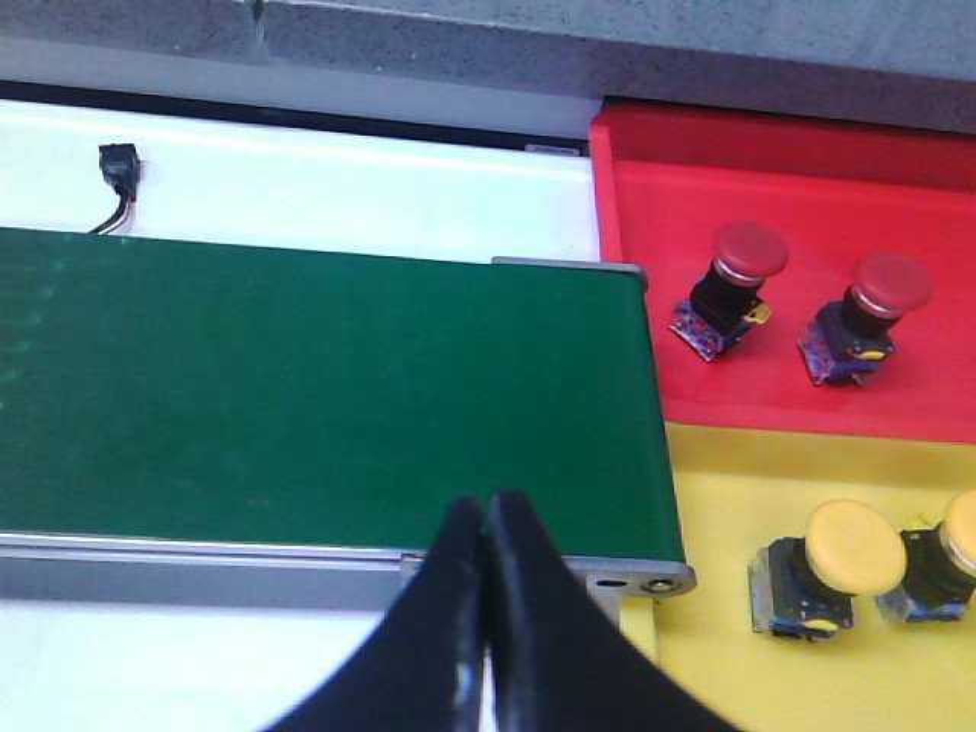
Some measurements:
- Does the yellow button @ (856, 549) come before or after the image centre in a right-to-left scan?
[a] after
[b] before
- b
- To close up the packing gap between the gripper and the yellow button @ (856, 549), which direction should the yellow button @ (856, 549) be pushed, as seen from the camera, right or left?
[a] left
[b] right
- a
